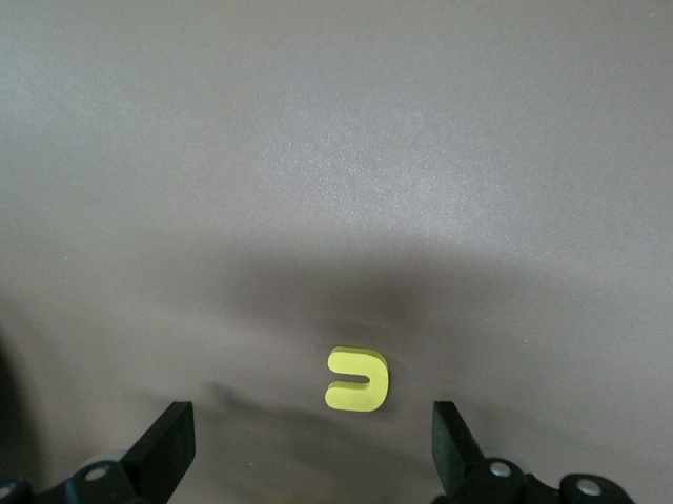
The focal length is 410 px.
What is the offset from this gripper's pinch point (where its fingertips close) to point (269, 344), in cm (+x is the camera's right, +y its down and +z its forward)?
(-1.9, -2.5, 0.6)

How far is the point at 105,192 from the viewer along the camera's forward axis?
17.4 cm

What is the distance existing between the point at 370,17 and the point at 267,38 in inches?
1.65

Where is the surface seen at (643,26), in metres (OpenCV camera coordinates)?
(0.111, -0.084, 0.148)

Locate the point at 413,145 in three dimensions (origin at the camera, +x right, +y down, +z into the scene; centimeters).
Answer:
(2.9, -4.4, 15.9)

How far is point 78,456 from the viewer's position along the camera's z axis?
0.183 meters

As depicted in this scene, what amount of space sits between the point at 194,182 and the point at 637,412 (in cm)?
19.9

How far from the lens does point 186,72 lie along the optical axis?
16.7cm

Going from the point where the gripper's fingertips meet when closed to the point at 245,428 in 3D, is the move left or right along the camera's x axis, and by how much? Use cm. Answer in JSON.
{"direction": "left", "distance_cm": 3.0}

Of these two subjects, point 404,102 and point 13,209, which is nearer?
point 404,102

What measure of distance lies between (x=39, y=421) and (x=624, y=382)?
250 millimetres

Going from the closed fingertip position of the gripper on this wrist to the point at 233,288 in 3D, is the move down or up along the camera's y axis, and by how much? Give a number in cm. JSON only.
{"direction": "up", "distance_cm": 4.9}

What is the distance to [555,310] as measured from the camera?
0.157 metres

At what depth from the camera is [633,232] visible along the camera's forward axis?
153mm

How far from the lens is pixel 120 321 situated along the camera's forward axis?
0.581 feet

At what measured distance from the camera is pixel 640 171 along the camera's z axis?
0.151m

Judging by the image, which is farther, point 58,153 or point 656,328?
point 58,153

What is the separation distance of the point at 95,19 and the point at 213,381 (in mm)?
161

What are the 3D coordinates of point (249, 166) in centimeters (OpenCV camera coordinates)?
(-3.7, -3.7, 16.7)

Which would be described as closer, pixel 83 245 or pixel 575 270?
pixel 575 270

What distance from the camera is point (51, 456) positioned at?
18.5cm

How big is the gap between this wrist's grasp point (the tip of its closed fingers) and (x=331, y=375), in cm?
1.5

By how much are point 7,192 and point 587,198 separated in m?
0.243

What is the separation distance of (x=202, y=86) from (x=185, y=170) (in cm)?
3.5

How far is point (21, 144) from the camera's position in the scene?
0.177m
